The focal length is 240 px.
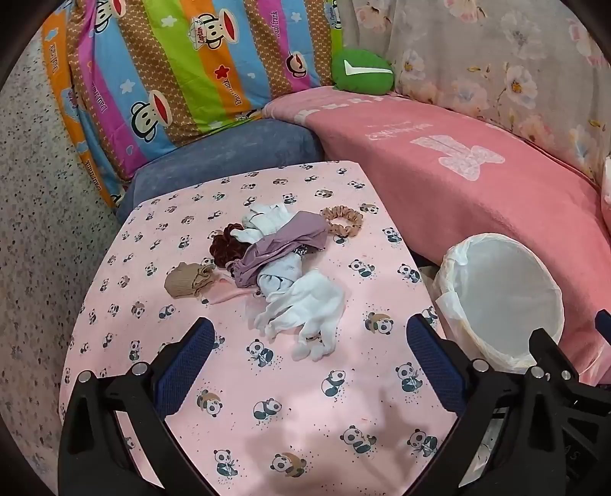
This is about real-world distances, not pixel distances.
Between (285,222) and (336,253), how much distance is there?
9.3 cm

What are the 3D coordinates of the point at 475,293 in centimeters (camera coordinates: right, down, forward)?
(35.3, 9.4, 40.9)

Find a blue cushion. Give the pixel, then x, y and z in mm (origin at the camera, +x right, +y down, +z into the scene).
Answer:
(229, 152), at (-288, -344, 745)

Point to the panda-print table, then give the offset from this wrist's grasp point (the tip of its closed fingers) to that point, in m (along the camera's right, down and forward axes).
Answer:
(267,381), offset (-0.049, 0.114, 0.103)

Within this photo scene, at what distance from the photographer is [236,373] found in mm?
241

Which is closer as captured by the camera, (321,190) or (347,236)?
(347,236)

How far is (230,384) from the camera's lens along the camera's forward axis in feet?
0.76

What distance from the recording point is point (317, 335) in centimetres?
26.8

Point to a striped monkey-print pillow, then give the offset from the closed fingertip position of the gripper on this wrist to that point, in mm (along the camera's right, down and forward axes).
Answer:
(183, 76), offset (-517, -739, 518)

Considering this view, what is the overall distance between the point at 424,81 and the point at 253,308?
1.25 meters

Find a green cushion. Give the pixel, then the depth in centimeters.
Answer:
(360, 71), 97.2 centimeters

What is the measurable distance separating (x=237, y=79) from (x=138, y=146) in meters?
0.52

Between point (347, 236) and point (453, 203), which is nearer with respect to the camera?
point (347, 236)

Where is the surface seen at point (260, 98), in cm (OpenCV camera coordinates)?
(-24.5, -73.5, 94.8)

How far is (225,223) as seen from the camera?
437 mm

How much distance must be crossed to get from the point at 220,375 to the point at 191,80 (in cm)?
103.2

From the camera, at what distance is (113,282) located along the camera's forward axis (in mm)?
360

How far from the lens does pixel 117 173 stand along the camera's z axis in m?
0.73

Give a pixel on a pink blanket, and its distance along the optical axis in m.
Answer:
(458,184), 0.404 m

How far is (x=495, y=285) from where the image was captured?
0.37m

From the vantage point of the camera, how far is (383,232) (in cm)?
37.6

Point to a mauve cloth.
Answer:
(282, 244)
